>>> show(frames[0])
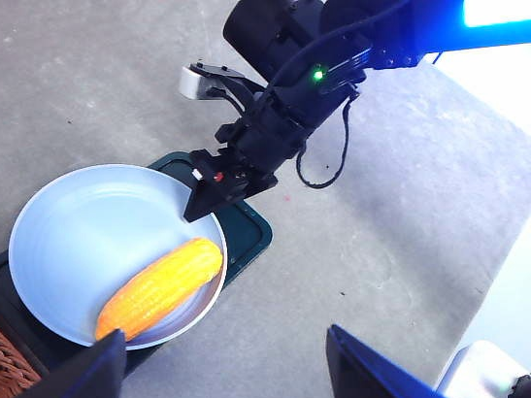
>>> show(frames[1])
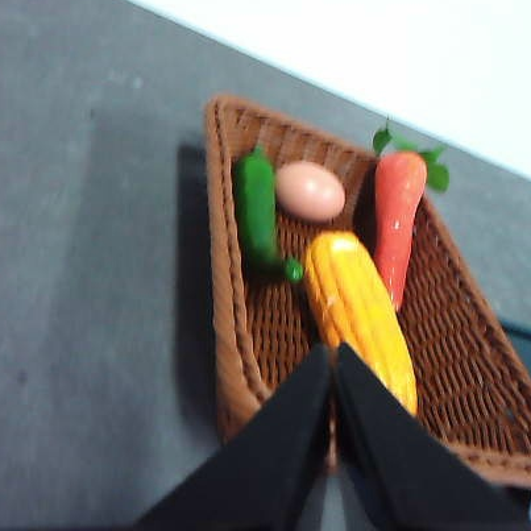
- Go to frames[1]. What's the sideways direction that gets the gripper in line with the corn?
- right
